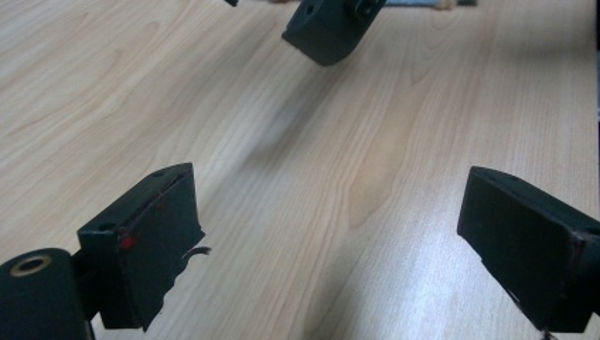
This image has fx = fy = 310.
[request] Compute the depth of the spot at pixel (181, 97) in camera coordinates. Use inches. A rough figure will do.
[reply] 9in
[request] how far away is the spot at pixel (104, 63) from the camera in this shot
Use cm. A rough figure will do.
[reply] 24cm
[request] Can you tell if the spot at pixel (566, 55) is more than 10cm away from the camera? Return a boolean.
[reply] true
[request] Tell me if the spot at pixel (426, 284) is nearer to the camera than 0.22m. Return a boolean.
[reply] true
